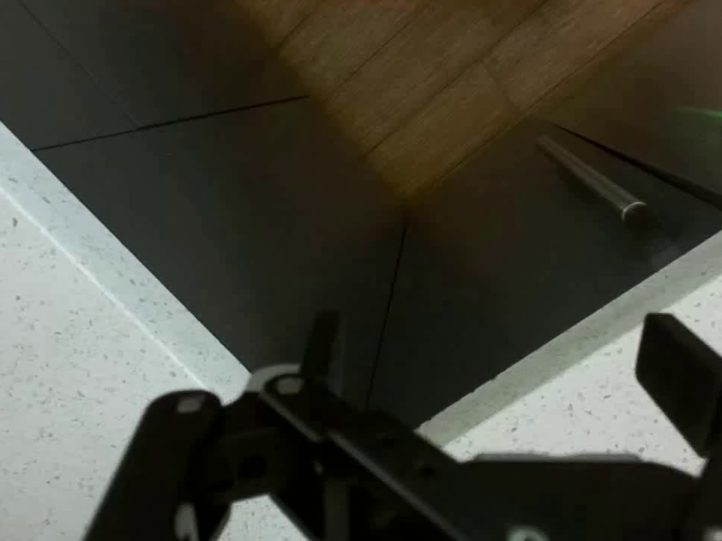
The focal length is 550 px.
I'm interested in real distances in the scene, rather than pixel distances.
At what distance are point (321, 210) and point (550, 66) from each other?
2.129ft

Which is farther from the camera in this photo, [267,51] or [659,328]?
[267,51]

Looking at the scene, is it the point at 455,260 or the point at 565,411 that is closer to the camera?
the point at 565,411

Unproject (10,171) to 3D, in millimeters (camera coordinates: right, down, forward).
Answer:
(-170, -48, 278)

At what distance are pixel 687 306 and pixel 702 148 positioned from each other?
0.169 metres

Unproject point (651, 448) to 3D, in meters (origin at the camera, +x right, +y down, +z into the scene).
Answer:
(0.153, 0.094, 0.284)

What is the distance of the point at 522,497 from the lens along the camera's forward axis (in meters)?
0.078

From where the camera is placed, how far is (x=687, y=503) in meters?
0.075

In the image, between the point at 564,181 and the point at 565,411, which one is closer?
the point at 565,411

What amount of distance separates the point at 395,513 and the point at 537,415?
232 millimetres

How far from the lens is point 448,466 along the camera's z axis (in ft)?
0.276

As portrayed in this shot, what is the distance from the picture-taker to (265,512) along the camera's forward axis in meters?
0.329

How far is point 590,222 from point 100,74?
401mm

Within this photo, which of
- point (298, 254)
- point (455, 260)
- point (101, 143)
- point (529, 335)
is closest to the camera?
point (529, 335)

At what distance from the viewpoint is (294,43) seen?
1.111 m

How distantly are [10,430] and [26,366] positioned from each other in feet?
0.160

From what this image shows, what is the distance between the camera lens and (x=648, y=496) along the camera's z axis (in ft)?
0.279

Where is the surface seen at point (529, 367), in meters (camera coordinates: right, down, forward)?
(0.096, 0.055, 0.308)

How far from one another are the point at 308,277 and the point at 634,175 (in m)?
0.289

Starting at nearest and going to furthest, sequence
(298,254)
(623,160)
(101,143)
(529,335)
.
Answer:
(529,335) < (101,143) < (623,160) < (298,254)

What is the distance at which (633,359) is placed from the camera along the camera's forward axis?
10.65 inches

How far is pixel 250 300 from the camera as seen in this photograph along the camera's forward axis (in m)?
0.406

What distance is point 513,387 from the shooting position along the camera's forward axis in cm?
30.3
